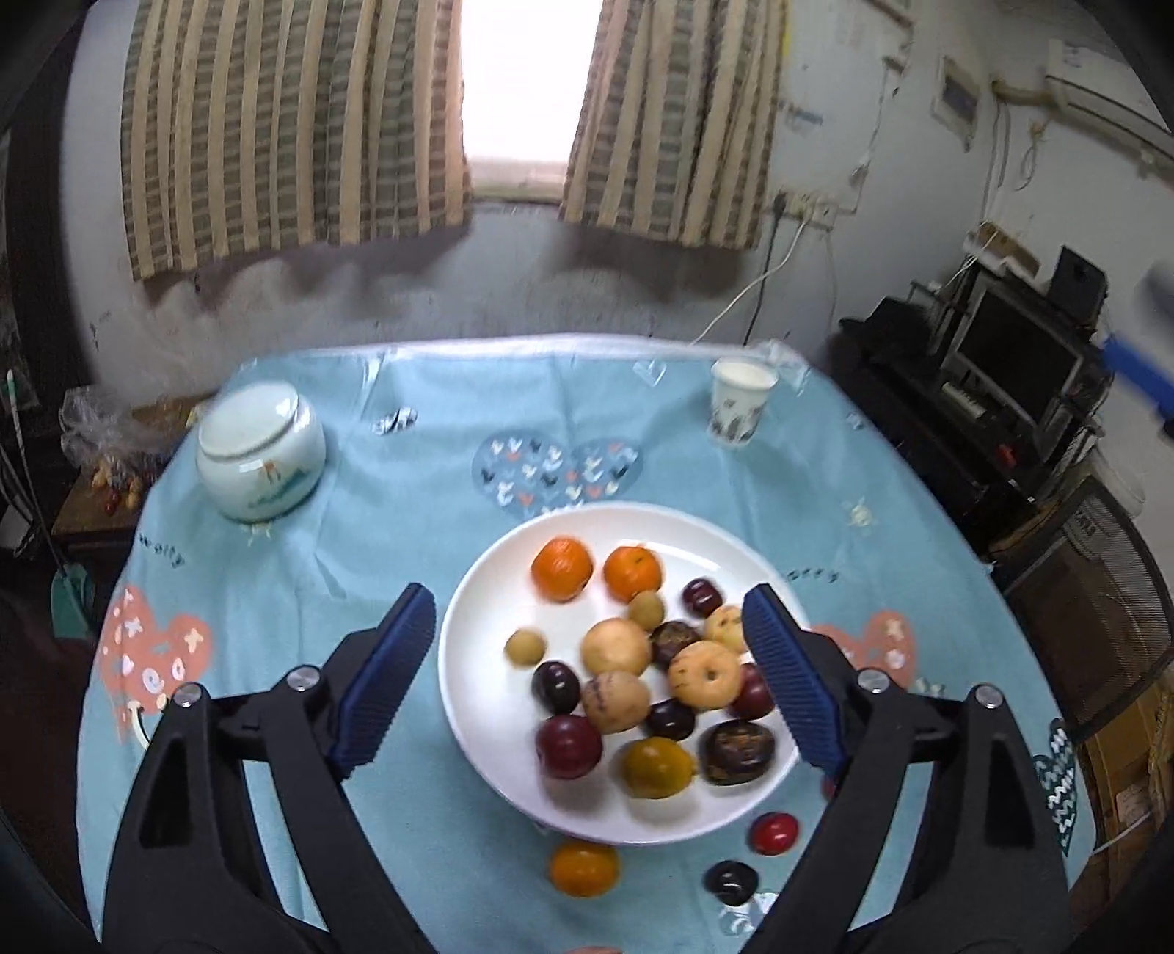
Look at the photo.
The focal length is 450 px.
The true width of the orange fruit at (560, 571) is 4.5 cm.
The 3D distance between the paper cup at (743, 382) and the dark fruit at (569, 743) comes to 37.6 cm.
Measured point to point, the orange fruit at (560, 571) and the white plate at (495, 717) are 10.8 cm apart.
